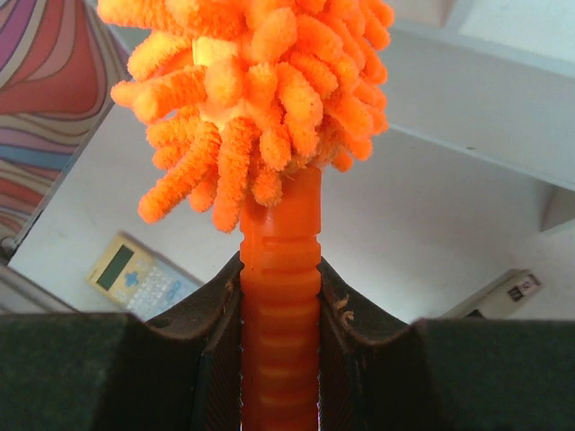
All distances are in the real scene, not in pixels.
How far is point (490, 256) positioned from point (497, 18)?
0.932ft

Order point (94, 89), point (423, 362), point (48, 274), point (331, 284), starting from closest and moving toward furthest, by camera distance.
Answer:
point (423, 362)
point (331, 284)
point (48, 274)
point (94, 89)

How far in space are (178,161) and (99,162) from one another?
0.51 m

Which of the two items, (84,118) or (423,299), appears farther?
(84,118)

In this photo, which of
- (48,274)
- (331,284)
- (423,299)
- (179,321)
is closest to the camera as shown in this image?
(179,321)

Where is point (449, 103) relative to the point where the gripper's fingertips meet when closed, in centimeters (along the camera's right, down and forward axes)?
(16.2, -13.1, 19.8)

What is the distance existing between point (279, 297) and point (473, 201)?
415 millimetres

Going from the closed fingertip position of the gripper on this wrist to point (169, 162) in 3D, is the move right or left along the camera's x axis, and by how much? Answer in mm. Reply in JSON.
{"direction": "left", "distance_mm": 30}

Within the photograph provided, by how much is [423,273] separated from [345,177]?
156mm

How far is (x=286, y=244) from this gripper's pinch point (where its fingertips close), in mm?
46

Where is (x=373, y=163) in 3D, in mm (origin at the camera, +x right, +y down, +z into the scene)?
(116, -74, 474)

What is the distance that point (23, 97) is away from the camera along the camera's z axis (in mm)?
493

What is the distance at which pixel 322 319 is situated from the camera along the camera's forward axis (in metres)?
0.09

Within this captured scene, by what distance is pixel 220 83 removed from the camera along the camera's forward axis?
80mm

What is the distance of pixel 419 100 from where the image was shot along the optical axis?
1.159ft

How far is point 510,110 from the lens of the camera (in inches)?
13.29

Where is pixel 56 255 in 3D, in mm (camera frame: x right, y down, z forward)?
(-325, 51, 498)

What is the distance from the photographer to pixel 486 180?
44.8 cm

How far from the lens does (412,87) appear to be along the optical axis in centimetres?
35.8

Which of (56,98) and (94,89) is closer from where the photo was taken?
(56,98)

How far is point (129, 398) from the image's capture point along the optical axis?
37 millimetres

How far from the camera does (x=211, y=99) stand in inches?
3.33

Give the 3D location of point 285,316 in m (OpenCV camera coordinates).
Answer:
(0.000, 0.028, 0.103)

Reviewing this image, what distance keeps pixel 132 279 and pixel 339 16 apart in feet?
1.45

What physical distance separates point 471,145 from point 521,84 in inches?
3.18

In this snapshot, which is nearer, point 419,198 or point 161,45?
point 161,45

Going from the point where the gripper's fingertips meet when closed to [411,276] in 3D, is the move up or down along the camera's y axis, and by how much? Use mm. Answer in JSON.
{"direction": "down", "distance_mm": 51}
